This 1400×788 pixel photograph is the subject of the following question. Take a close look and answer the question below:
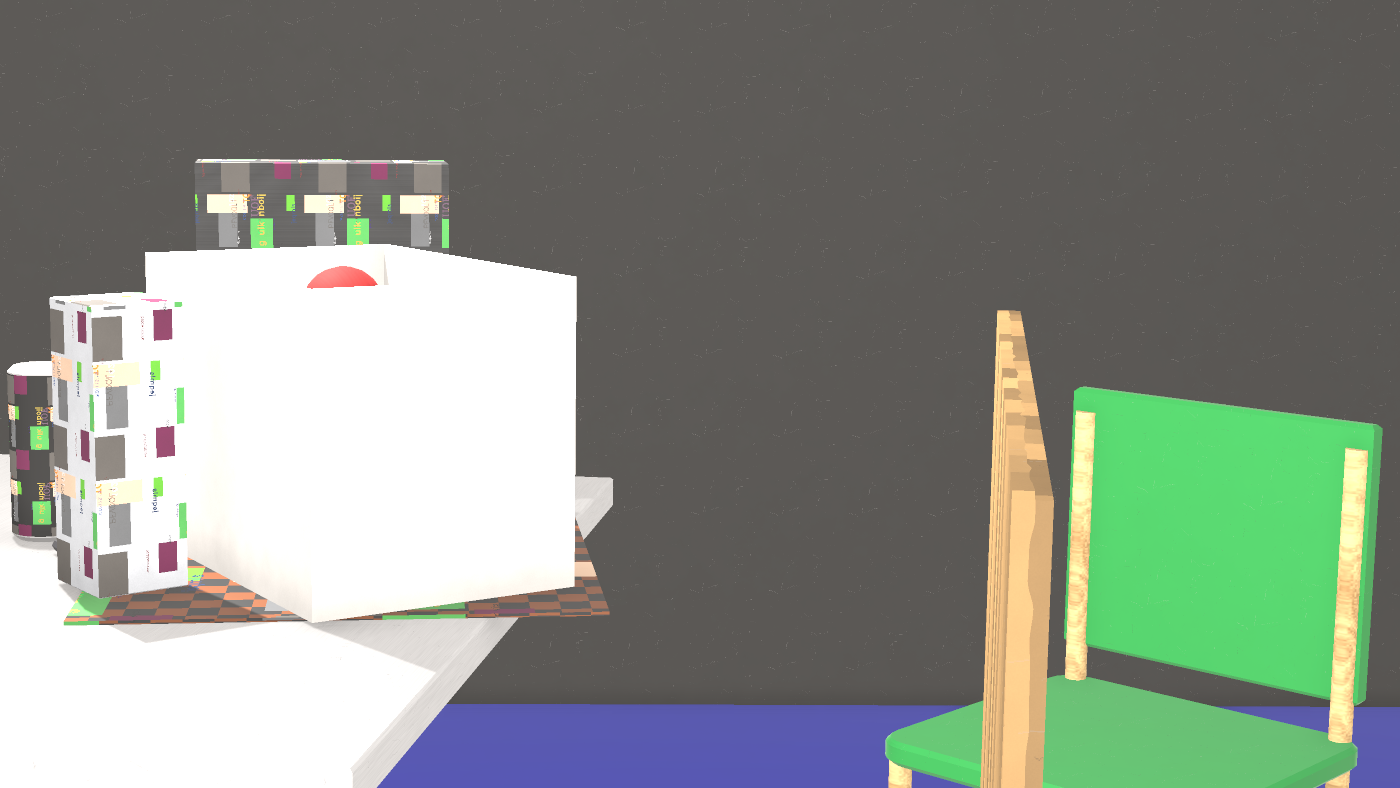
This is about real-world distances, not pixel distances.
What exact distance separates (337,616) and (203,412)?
0.716ft

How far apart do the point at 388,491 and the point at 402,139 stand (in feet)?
9.14

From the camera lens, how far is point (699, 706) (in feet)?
14.21

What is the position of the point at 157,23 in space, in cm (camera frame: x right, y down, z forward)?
(-102.3, -69.8, 410.6)

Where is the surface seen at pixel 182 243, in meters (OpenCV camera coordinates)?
(-0.991, -0.288, 4.170)

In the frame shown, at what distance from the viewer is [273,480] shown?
1469 millimetres

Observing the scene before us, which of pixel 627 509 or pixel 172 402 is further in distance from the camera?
pixel 627 509

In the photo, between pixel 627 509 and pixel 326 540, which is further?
pixel 627 509

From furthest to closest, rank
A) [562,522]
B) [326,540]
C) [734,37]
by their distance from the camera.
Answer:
[734,37], [562,522], [326,540]

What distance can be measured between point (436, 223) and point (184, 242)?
247.2 cm

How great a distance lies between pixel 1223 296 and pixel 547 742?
1.57 meters

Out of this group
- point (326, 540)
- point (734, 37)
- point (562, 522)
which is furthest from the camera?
point (734, 37)

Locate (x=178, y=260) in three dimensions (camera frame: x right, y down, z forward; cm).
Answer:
(-38.0, -9.7, 158.7)

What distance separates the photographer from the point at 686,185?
4189 mm

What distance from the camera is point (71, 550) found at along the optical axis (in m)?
1.51

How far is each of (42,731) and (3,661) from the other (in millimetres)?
154

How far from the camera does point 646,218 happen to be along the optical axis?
4196 millimetres

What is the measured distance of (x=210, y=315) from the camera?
154.3 centimetres

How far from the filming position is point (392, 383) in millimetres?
1441

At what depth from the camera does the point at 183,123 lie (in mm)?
4136

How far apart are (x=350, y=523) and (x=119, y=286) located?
289.3cm

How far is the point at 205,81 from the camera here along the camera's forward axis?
4.12 m
